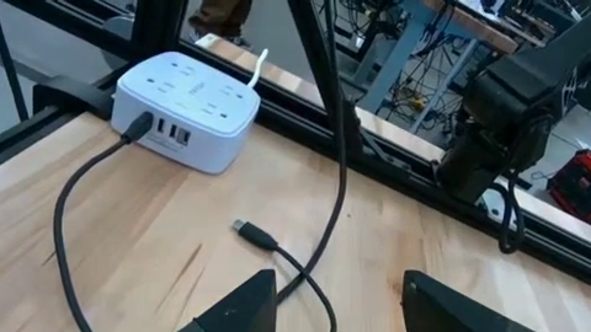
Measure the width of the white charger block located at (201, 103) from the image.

Approximately 99 mm.

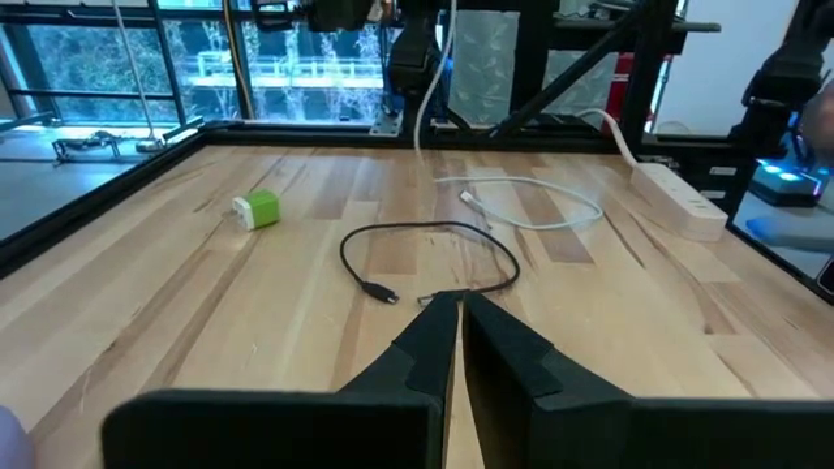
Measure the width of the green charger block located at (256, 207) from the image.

Approximately 44 mm.

